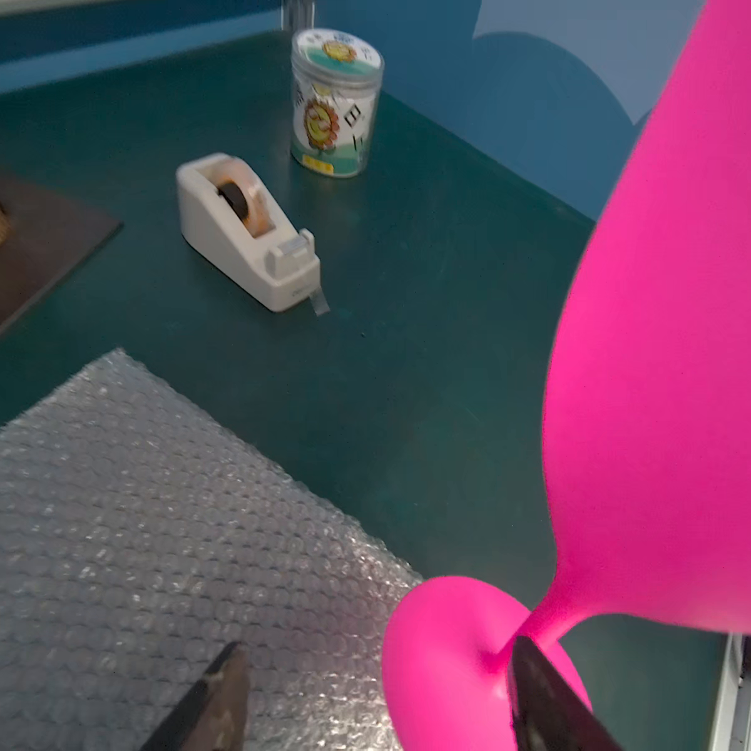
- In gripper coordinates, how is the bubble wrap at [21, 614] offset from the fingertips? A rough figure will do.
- 0.16 m to the left, 0.08 m down, 0.06 m forward
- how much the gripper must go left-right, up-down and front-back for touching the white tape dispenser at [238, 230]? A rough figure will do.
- 0.10 m to the left, 0.05 m up, 0.24 m forward
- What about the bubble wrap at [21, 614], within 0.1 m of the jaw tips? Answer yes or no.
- No
